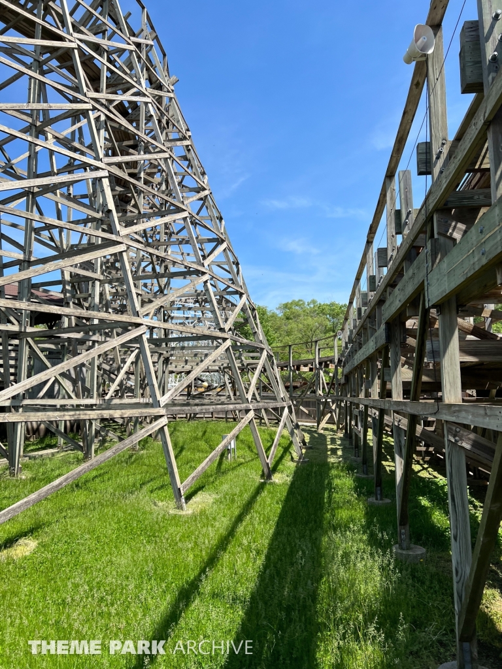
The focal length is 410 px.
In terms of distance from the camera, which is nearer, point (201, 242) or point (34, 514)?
point (34, 514)

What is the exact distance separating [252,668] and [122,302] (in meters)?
12.9

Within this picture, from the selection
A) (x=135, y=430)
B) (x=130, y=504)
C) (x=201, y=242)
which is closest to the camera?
(x=130, y=504)

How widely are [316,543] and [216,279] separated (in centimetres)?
516

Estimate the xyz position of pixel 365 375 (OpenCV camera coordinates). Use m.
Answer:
(2.37, 0.86, 8.55)

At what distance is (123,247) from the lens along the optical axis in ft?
20.2

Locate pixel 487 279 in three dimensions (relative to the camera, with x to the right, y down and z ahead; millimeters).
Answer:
(1451, -338, 2516)

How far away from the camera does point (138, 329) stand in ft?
19.7

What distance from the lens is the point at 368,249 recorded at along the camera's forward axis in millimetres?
7527

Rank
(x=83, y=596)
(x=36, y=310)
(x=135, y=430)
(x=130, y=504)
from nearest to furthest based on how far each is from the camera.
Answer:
(x=83, y=596)
(x=36, y=310)
(x=130, y=504)
(x=135, y=430)

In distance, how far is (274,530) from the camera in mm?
5297

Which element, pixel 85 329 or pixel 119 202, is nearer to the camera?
pixel 85 329

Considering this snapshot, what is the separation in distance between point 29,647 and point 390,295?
4747mm

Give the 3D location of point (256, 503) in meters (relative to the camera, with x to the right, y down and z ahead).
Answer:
(0.09, 2.64, 6.42)

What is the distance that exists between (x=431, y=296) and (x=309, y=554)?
3180mm

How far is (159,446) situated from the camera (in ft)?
37.6

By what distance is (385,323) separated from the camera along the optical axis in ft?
16.5

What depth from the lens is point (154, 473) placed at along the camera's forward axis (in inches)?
325

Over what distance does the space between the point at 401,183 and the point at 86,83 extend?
20.5 feet

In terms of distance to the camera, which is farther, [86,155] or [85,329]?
[86,155]

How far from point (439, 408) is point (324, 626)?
2025 mm

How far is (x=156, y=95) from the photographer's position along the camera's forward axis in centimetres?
1022

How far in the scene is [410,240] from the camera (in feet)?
12.6
